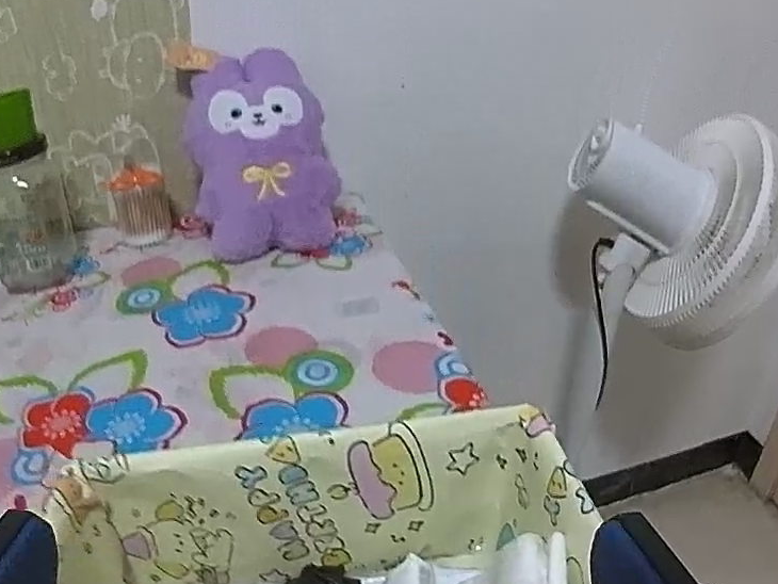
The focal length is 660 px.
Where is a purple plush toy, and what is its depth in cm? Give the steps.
Position in the image: (253, 118)
Endpoints: (199, 165), (323, 143)
Span in pixels = √((323 - 199)² + (165 - 143)²) = 126 px
Actual span ≈ 12.0 cm
Depth = focal length · actual span / span in pixels = 660 · 12.0 / 126 = 62.9 cm
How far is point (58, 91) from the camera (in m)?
0.63
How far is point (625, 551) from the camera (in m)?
0.10
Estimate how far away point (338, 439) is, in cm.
25.1
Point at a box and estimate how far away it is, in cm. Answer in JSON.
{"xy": [141, 526], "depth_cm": 25.7}
